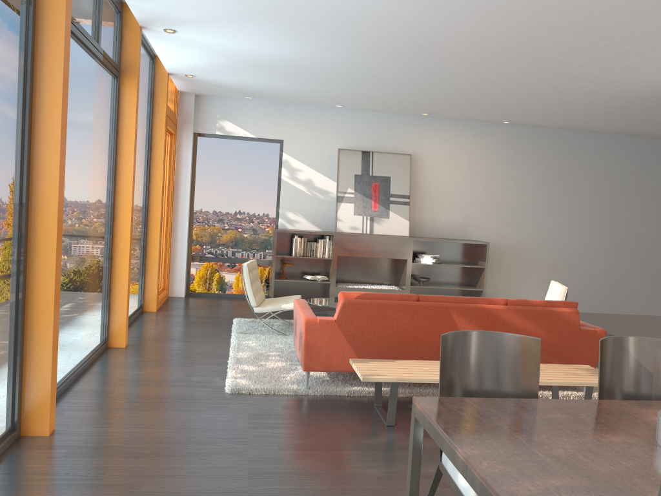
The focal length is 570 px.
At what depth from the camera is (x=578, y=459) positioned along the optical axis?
1.90m

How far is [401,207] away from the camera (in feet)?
30.2

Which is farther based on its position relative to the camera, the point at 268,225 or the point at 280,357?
the point at 268,225

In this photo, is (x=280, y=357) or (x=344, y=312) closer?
(x=344, y=312)

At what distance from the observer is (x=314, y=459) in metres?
3.41

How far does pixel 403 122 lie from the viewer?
30.9 feet

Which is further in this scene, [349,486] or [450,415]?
[349,486]

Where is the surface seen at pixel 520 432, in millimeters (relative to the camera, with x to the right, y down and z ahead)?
(703, 700, 2117)

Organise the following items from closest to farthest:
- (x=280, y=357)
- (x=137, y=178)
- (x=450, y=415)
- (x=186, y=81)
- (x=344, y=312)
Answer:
1. (x=450, y=415)
2. (x=344, y=312)
3. (x=280, y=357)
4. (x=137, y=178)
5. (x=186, y=81)

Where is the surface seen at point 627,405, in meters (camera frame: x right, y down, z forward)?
(1.31, 0.72, 2.52)

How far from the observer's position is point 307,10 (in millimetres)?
4804

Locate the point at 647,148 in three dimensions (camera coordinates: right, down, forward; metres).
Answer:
(5.57, -1.66, 10.07)

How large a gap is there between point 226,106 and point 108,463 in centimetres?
671

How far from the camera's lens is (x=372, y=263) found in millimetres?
8798

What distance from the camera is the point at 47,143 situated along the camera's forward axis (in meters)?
3.39

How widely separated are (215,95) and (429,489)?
292 inches

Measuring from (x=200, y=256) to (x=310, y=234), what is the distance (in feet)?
5.85

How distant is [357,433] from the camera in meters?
3.87

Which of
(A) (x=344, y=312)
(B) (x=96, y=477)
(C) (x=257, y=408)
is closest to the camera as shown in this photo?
(B) (x=96, y=477)

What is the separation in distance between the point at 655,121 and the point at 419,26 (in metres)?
5.46

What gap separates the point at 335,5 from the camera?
183 inches

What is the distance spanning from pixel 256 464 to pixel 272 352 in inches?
97.0

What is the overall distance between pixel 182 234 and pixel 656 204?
8.21 meters
